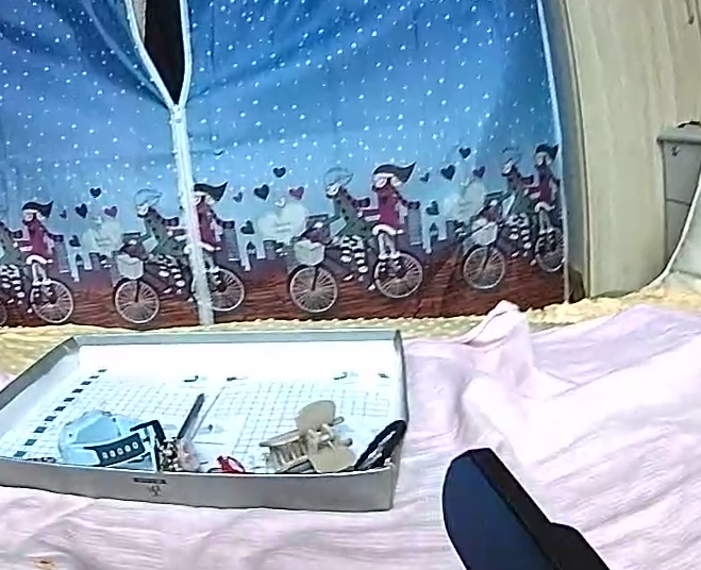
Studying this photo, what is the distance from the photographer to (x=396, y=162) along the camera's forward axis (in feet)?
4.09

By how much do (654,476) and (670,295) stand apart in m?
0.54

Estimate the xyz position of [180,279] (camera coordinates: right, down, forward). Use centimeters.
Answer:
(-34.3, -1.1, 129.1)

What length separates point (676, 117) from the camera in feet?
4.32

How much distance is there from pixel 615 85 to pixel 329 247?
72.7 centimetres

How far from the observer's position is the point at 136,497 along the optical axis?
1.377ft

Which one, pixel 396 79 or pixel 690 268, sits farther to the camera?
pixel 396 79

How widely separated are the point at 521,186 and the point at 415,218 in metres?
0.24

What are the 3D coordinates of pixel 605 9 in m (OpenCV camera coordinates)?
(0.590, -0.574, 1.264)

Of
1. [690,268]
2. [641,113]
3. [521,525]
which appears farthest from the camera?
[641,113]

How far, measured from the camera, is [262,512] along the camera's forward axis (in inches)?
15.91

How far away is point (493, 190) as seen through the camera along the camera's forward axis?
1.29m

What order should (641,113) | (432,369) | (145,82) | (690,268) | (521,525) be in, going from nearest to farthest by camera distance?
(521,525) → (432,369) → (690,268) → (145,82) → (641,113)

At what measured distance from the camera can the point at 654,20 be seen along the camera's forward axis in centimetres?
126.7

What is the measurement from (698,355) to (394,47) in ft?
2.90

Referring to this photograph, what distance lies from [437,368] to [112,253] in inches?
35.65

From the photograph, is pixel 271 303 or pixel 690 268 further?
pixel 271 303

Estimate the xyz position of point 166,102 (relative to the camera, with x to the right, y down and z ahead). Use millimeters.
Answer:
(-352, -361, 1216)

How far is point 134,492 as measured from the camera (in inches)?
16.47

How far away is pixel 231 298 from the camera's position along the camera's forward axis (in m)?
1.30

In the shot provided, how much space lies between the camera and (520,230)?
1.33 metres

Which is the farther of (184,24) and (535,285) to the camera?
(535,285)

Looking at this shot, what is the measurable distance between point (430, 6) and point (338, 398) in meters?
0.90
